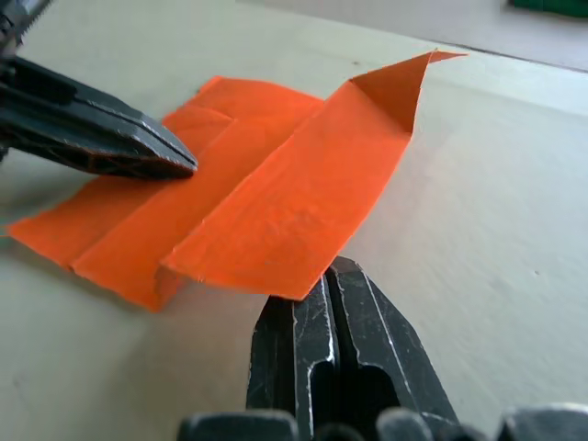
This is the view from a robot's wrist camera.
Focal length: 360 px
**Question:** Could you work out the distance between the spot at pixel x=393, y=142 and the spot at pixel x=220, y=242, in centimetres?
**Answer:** 7.7 centimeters

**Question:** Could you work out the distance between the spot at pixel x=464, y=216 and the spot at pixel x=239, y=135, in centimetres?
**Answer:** 10.0 centimeters

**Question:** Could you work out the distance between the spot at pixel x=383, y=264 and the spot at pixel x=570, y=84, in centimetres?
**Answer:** 16.4 centimeters

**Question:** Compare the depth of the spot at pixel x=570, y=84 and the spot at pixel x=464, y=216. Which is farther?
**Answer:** the spot at pixel x=570, y=84

